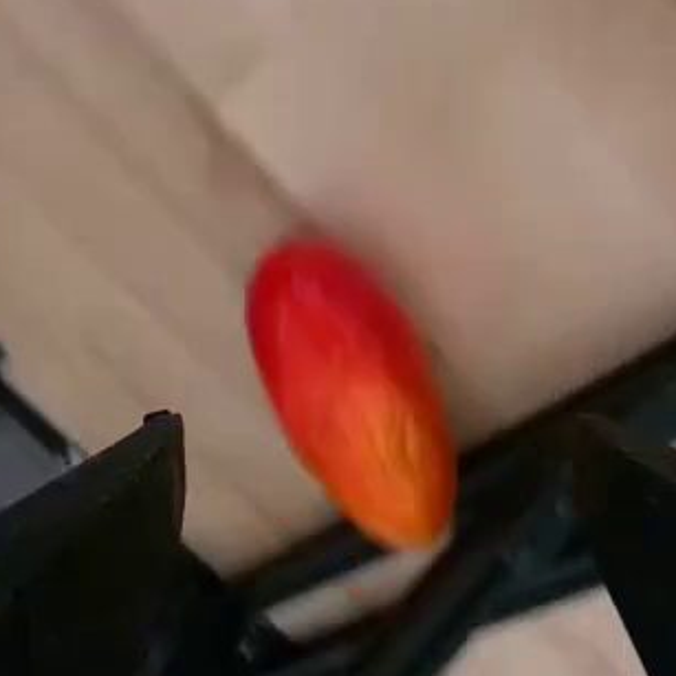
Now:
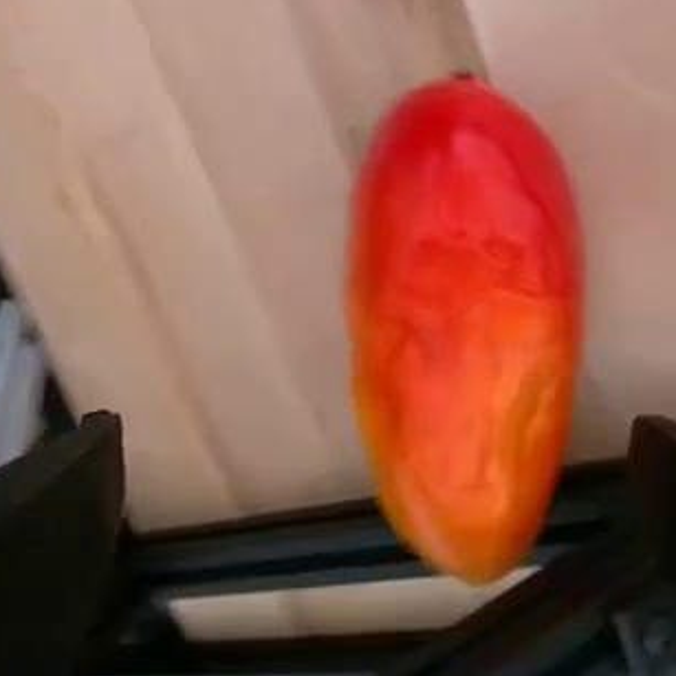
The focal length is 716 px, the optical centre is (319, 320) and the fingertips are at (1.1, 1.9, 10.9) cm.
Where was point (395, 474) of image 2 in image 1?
[344, 501]
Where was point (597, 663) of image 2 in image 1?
[498, 580]
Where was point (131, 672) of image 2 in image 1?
out of view
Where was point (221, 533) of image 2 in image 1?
[278, 563]
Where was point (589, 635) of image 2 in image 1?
[486, 563]
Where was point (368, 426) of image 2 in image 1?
[318, 480]
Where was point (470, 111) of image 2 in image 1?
[294, 266]
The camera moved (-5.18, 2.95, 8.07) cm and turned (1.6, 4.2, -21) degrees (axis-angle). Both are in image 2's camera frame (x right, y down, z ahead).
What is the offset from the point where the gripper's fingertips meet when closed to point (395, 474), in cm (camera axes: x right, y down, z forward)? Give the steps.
In image 1: (344, 501)
Lens distortion: small
Corrected for the turn = (344, 501) rotated by (-1.6, -4.2, 21) degrees = (222, 510)
Shift in x = 222 - 395 = -173 px
Pixels from centre = 222 - 319 = -97 px
Depth = (focal length * move right - pixels from centre * move ahead) / shift = (716 * (-5.18) - (-97) * 8.07) / (-173) = (-3708.88 - (-782.79)) / (-173) = -2926.09 / (-173) = 16.9 cm
Right of the camera = (x - centre x) * depth / focal length = (395 - 319) * 16.9 / 716 = 1.8 cm
Down from the camera = (y - centre y) * depth / focal length = (474 - 320) * 16.9 / 716 = 3.6 cm
From the fingertips = (right, down, depth) - fingertips = (1.8, 3.6, 16.9) - (1.1, 1.9, 10.9) = (0.7, 1.7, 6.0) cm
Between the fingers? no
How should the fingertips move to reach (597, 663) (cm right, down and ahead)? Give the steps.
In image 1: (498, 580)
Lens distortion: small
Corrected for the turn = (498, 580) rotated by (-1.6, -4.2, 21) degrees = (338, 637)
Shift in x = 338 - 597 = -259 px
Pixels from centre = 338 - 319 = 19 px
Depth = (focal length * move right - pixels from centre * move ahead) / shift = (716 * (-5.18) - 19 * 8.07) / (-259) = (-3708.88 - 153.33) / (-259) = -3862.21 / (-259) = 14.9 cm
Right of the camera = (x - centre x) * depth / focal length = (597 - 319) * 14.9 / 716 = 5.8 cm
Down from the camera = (y - centre y) * depth / focal length = (663 - 320) * 14.9 / 716 = 7.1 cm
From the fingertips = (right, down, depth) - fingertips = (5.8, 7.1, 14.9) - (1.1, 1.9, 10.9) = (4.7, 5.2, 4.0) cm
Between the fingers? no
